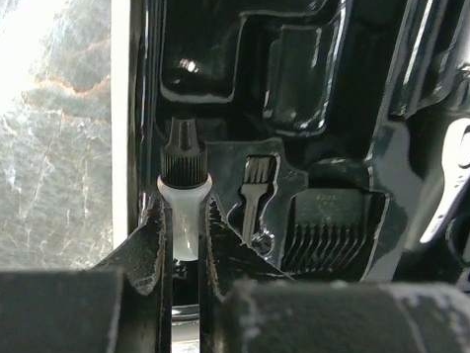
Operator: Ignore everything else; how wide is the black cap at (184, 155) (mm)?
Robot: 15 mm
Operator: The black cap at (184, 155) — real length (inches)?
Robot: 0.9 in
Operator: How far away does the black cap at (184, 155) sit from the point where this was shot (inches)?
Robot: 4.9 in
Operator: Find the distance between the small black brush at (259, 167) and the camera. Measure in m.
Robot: 0.170 m
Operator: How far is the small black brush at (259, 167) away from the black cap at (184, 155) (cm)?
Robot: 5.6 cm
